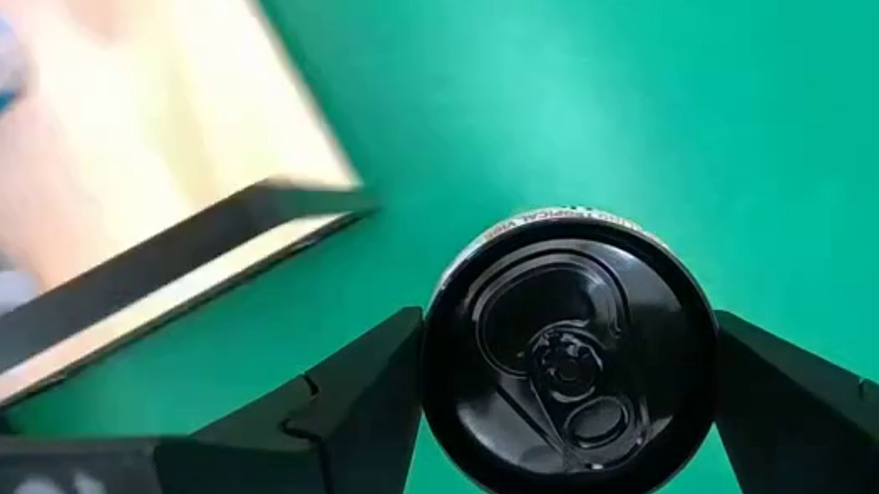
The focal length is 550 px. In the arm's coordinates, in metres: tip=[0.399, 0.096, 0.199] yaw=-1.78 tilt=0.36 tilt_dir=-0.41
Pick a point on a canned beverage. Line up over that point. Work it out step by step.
Canned beverage: pixel (570, 340)
Where the gripper would land: (568, 332)
Error right in the picture ≈ -0.002 m
Error up in the picture ≈ 0.001 m
Picture right, in the arm's axes = (cos(yaw), sin(yaw)) = (cos(-1.78), sin(-1.78)) = (-0.208, -0.978)
Picture up, in the arm's axes = (-sin(yaw), cos(yaw)) = (0.978, -0.208)
Move = error right × picture right + error up × picture up = -0.002 × (-0.208, -0.978) + 0.001 × (0.978, -0.208) = (0.001, 0.002) m
Goal = tip + move = (0.399, 0.096) + (0.001, 0.002) = (0.400, 0.098) m
Distance to move = √(0.001² + 0.002²) = 0.002 m
Lined up to begin with (within 0.02 m)? 0.002 < 0.02, so yes
